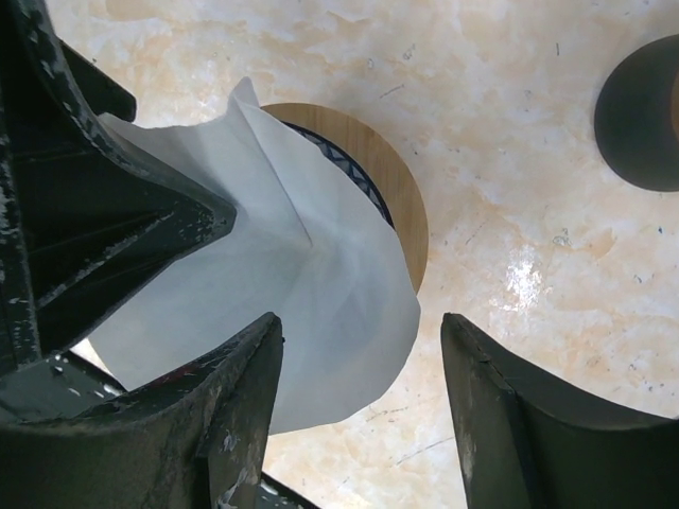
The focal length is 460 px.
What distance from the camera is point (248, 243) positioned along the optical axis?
168 mm

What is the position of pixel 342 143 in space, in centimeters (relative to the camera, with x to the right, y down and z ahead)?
(0.2, -4.7, 19.6)

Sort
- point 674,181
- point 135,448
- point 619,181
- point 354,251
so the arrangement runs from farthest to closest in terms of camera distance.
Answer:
point 619,181 → point 674,181 → point 354,251 → point 135,448

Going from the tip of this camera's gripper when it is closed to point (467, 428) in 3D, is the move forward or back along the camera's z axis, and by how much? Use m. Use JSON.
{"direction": "back", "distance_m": 0.039}

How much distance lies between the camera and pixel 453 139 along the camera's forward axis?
291 millimetres

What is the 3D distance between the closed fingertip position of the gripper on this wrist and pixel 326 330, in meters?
0.015

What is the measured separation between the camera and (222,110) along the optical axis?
0.313 meters

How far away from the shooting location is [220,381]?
90mm

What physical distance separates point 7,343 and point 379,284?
0.095m

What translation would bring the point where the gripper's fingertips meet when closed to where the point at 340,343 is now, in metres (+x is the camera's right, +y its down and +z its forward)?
(-0.008, 0.008, 0.004)

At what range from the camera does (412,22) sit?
284mm

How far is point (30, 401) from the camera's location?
37.1 centimetres

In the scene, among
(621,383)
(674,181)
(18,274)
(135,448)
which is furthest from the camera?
(621,383)

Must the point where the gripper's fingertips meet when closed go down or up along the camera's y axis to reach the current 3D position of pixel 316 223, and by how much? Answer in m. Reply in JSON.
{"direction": "up", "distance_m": 0.032}

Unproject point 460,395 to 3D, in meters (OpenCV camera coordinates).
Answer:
(0.031, 0.036, 0.116)

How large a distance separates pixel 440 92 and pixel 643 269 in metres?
0.176

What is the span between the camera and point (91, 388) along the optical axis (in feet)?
1.197

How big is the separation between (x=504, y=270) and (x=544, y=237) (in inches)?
1.34

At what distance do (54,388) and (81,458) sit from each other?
0.382 metres

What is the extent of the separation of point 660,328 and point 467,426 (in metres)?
0.256

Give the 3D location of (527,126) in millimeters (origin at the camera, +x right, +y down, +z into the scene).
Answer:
(120, -81, 282)

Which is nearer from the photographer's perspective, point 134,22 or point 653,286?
point 653,286

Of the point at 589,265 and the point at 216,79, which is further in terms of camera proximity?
the point at 216,79

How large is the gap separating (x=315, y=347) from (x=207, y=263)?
0.051m

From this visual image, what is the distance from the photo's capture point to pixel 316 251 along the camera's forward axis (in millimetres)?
157

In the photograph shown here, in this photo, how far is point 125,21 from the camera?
12.33 inches
